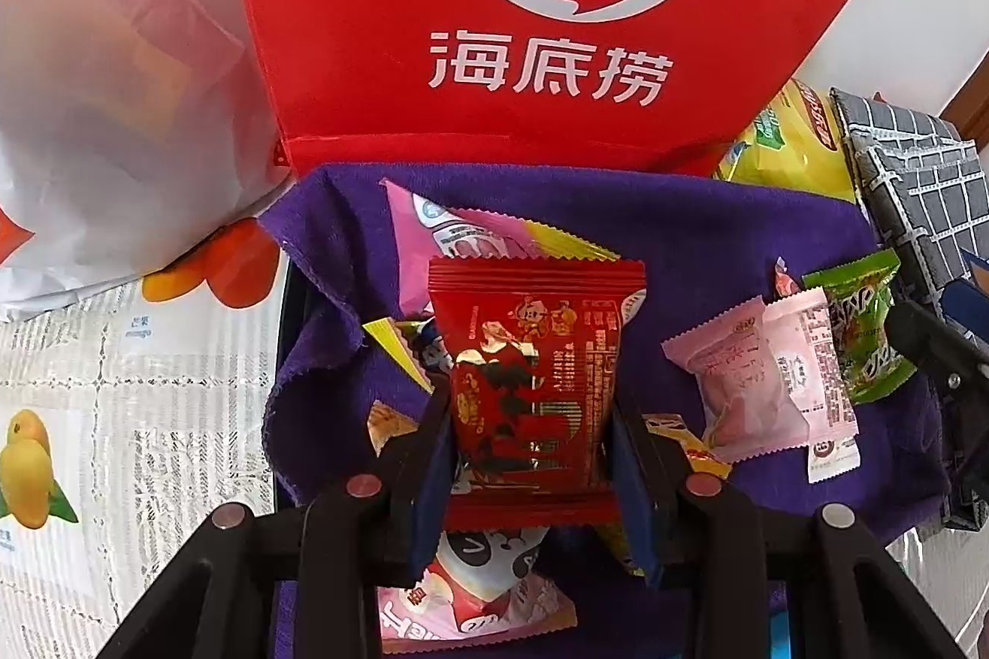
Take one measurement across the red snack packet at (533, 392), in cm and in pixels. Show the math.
True size ≈ 5.8 cm
Opposite edges: (531, 491), (537, 259)
Size in the image = √((537 − 531)² + (491 − 259)²) = 232 px
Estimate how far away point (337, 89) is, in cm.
15.7
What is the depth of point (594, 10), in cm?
14.2
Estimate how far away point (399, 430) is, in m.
0.12
